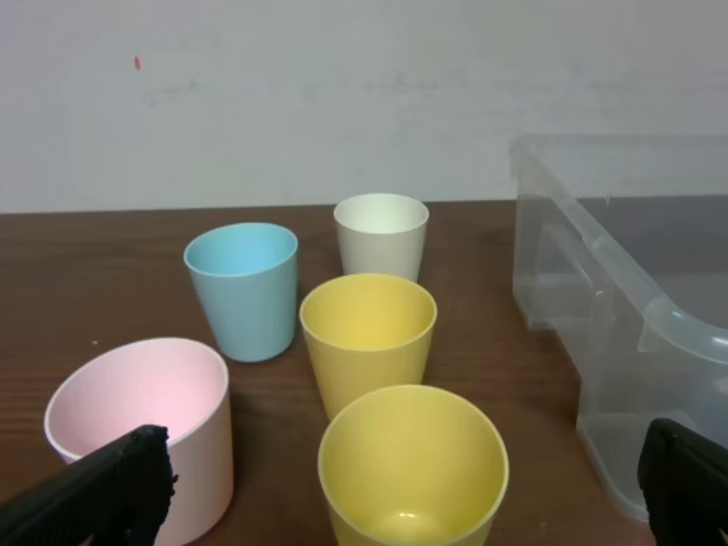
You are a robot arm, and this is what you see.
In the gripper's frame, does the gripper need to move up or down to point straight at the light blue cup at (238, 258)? down
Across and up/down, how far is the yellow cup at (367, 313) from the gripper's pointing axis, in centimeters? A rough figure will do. 2 cm left and 9 cm down
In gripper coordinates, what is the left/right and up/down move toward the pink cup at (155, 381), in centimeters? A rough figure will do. 13 cm left and 9 cm down
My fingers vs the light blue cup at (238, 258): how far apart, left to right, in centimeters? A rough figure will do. 12 cm left
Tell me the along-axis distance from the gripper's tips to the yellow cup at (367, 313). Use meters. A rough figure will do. 0.20 m
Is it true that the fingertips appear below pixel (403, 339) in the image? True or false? true
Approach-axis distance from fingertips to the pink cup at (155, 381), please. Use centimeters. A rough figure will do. 14 cm
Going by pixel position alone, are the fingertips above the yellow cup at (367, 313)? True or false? false
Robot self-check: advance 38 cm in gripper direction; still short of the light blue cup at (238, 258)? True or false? false
